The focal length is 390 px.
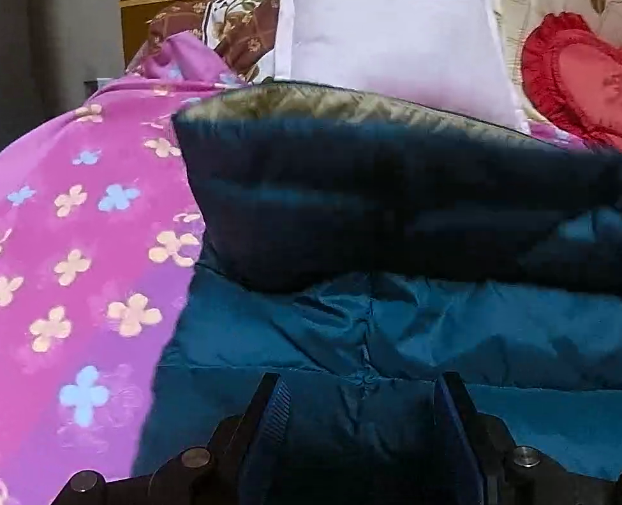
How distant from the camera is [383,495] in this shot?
0.103 m

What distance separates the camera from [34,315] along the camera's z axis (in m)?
0.254

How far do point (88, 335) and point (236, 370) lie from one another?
169 millimetres

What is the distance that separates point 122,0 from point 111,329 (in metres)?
1.152

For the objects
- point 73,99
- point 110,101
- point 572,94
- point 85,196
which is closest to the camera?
point 85,196

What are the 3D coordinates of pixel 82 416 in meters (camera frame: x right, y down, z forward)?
(-0.147, 0.097, 0.200)

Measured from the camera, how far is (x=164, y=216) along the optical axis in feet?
1.133

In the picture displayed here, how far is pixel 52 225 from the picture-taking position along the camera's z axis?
329 millimetres

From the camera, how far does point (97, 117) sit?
0.449 metres

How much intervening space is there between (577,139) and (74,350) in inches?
34.44

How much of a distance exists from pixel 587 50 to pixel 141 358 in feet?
3.188

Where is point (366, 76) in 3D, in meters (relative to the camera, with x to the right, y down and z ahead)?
(0.072, -0.251, 0.513)

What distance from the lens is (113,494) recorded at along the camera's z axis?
66mm

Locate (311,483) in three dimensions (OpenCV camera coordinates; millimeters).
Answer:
(-2, 72, 107)

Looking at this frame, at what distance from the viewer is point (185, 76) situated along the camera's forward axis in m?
0.608

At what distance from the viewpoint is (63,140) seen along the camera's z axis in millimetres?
412

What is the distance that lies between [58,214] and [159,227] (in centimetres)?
12.4

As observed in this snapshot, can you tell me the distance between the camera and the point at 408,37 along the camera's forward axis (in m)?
0.517

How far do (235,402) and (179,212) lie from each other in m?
0.257

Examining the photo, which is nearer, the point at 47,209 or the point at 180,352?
the point at 180,352

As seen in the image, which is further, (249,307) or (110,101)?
(110,101)

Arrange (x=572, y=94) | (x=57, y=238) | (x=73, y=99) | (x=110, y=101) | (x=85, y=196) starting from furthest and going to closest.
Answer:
(x=73, y=99) → (x=572, y=94) → (x=110, y=101) → (x=85, y=196) → (x=57, y=238)

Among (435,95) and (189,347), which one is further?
(435,95)
